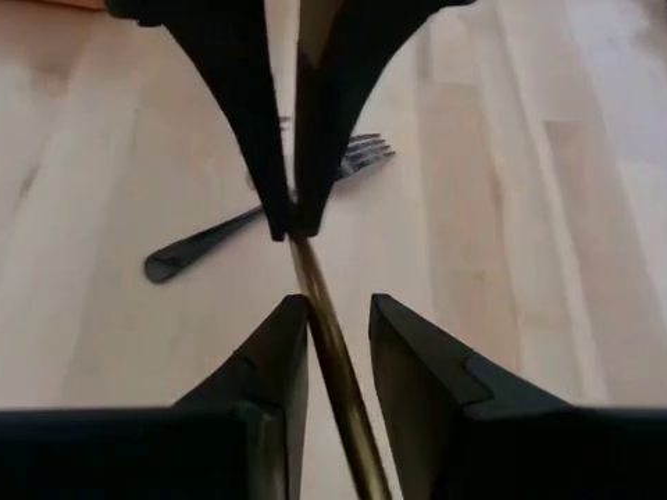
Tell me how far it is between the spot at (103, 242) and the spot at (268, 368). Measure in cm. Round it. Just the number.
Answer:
21
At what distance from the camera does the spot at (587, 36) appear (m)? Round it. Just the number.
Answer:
0.40
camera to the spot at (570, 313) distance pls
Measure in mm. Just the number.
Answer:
276
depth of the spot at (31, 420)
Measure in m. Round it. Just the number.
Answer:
0.03
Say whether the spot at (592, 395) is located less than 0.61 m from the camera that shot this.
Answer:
yes
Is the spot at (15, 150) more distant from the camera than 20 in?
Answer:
no
